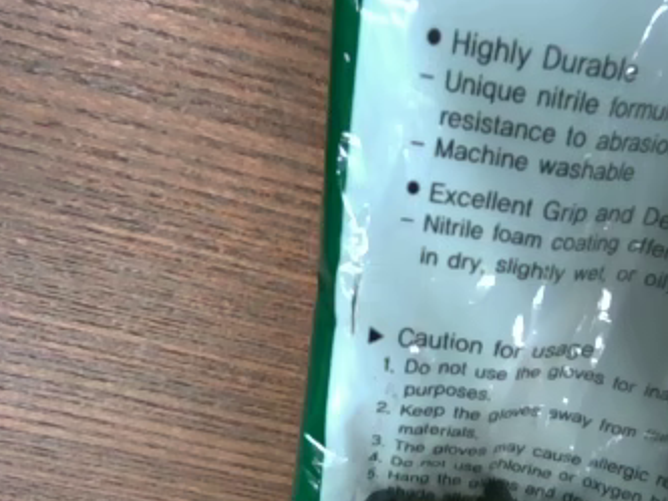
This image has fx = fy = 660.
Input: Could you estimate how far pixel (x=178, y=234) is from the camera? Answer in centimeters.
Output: Approximately 8.9 cm
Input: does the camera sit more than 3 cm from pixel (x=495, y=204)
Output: Yes
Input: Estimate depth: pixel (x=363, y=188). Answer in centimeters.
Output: Approximately 8.0 cm
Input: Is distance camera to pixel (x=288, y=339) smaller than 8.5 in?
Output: Yes
